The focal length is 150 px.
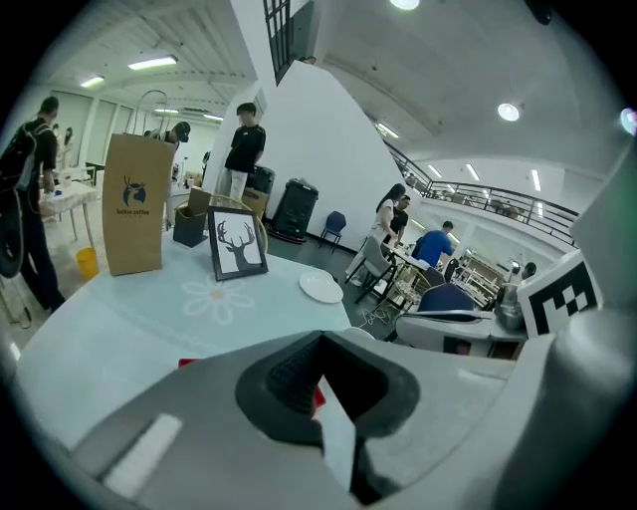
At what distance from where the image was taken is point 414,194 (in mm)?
4480

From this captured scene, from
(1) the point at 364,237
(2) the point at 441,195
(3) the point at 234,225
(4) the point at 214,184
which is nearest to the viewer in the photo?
(3) the point at 234,225

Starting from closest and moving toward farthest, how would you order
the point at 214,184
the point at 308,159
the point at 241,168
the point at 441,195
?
1. the point at 241,168
2. the point at 214,184
3. the point at 308,159
4. the point at 441,195

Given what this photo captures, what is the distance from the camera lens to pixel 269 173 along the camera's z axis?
2.157 meters

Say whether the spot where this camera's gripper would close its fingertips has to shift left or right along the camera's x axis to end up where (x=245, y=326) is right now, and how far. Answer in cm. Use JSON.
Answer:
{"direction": "left", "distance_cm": 15.0}

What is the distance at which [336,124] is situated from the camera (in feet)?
7.930

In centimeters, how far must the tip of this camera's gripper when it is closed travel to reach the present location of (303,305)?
27.7

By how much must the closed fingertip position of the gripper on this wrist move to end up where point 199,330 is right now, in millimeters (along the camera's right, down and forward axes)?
(-212, 71, 89)

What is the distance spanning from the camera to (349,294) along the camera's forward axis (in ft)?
6.049

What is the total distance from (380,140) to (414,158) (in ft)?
6.233

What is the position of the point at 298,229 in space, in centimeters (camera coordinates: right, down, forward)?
(-38.1, -46.9, 254.5)

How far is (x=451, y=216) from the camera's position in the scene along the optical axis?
360.4 cm

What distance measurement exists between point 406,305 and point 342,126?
11.439ft

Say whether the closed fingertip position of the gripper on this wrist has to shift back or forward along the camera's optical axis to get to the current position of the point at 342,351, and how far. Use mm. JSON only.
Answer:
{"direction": "back", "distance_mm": 29}

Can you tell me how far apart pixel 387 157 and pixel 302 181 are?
2161mm

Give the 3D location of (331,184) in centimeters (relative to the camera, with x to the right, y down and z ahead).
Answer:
(24.1, -148.5, 291.2)

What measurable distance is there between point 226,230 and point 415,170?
19.536 ft

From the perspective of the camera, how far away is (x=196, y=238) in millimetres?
379

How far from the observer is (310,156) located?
2612mm

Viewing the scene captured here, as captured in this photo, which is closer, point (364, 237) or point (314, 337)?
point (314, 337)

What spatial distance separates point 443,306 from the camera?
0.920m

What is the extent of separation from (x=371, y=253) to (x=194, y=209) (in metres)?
1.650

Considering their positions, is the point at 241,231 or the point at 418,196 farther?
the point at 418,196

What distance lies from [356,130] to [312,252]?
8.840 feet

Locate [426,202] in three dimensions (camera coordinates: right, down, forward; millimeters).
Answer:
(3699, -1887, 4433)

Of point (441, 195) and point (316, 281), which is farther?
point (441, 195)

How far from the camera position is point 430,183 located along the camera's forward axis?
4347 mm
